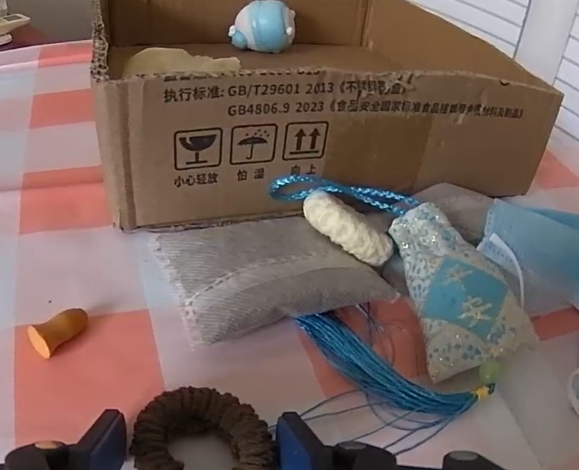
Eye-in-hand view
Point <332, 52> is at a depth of 43.3 cm.
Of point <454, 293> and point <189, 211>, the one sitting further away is point <189, 211>.
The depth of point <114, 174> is 20.0 cm.
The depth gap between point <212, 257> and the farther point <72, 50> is 19.7 cm.
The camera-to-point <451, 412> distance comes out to 17.5 cm.
